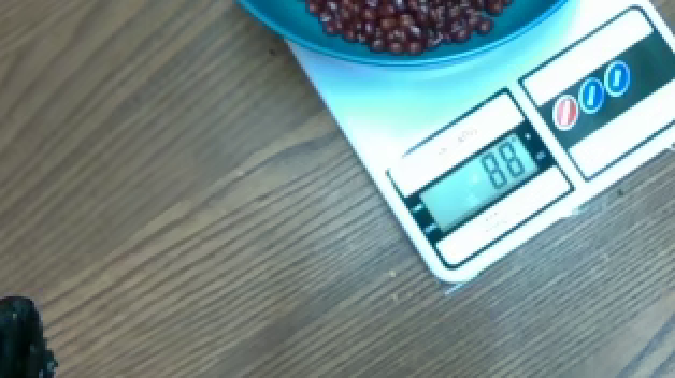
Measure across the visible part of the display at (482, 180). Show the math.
Real size ≈ 5.2 cm
Edge pixels: (432, 214), (527, 151)
Apparent size = sqrt((527 - 432)^2 + (214 - 151)^2) = 114 px
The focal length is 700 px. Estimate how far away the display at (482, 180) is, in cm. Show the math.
Distance from the camera = focal length * real size / apparent size = 700 * 5.2 / 114 = 31.9 cm
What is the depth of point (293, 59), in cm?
35.4
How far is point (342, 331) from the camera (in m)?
0.320
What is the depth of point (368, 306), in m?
0.322
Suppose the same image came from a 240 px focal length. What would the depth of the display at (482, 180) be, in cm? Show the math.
Distance from the camera = focal length * real size / apparent size = 240 * 5.2 / 114 = 10.9 cm
